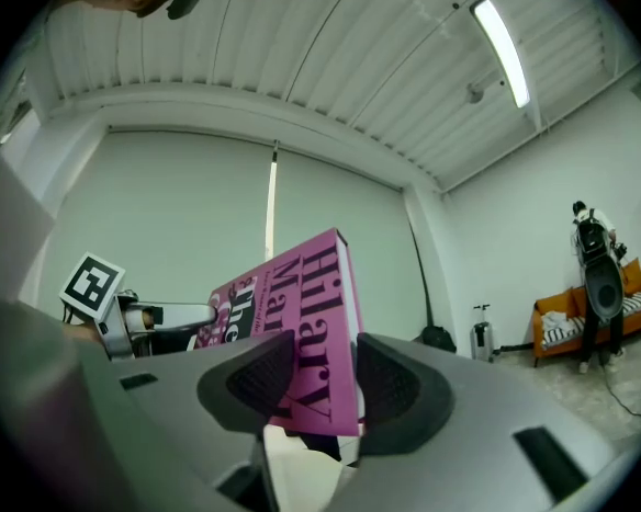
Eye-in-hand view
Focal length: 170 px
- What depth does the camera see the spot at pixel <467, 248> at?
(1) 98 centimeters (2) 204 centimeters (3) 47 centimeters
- 2
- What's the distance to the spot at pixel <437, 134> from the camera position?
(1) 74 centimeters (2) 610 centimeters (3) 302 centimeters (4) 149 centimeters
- 4
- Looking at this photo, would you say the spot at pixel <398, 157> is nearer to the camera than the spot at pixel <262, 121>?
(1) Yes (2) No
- 2
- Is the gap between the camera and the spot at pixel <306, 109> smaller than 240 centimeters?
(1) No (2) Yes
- 2
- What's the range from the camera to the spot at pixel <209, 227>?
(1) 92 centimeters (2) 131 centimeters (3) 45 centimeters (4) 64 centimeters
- 1
